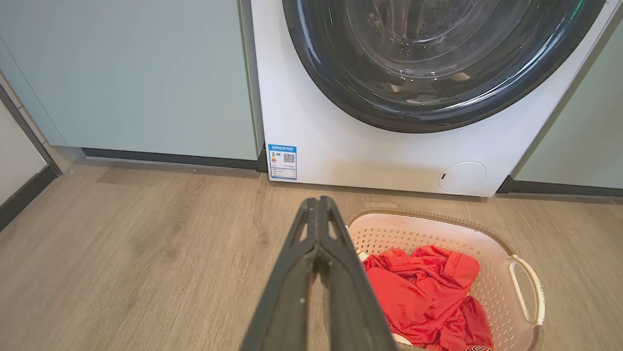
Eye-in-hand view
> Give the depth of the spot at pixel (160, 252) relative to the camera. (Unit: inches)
23.9 in
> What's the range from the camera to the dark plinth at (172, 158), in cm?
73.9 cm
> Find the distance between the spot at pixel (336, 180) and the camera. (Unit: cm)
70.8 cm
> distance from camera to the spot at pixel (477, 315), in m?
0.461 m
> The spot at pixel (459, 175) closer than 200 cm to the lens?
Yep
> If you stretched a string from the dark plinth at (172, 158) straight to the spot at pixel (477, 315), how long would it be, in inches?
30.6 in
